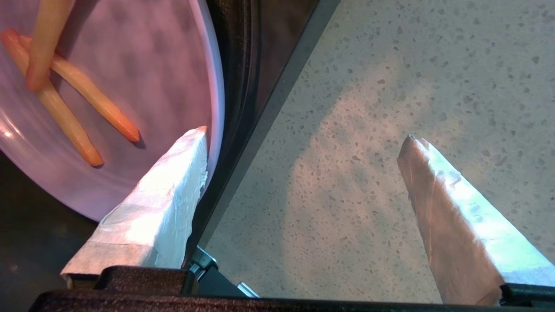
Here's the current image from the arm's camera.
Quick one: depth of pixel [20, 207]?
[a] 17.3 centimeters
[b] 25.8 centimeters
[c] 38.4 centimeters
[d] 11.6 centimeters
[b]
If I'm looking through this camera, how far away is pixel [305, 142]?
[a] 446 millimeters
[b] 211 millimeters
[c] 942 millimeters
[b]
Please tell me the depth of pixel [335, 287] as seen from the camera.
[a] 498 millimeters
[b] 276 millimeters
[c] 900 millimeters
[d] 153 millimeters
[b]
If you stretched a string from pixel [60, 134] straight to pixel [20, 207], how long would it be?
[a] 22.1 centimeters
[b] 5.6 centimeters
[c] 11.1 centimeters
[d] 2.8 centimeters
[c]
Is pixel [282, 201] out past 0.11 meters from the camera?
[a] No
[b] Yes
[b]
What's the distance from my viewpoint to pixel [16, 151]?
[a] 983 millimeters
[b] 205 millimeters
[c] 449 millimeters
[b]
